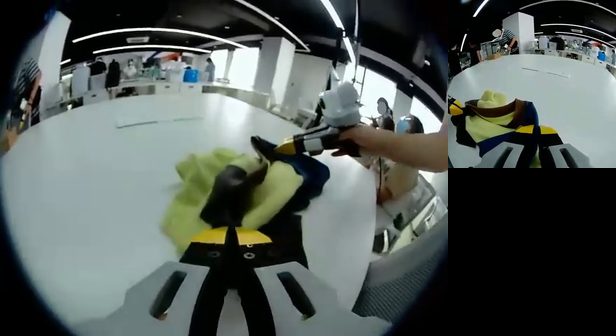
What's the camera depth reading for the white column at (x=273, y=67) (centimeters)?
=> Approx. 319.4 cm.
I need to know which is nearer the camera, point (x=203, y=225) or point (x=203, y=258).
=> Point (x=203, y=258).
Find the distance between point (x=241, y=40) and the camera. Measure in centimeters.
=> Approx. 382.1 cm.
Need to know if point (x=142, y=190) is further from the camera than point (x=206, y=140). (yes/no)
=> No.
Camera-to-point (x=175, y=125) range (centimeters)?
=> Approx. 38.0 cm.
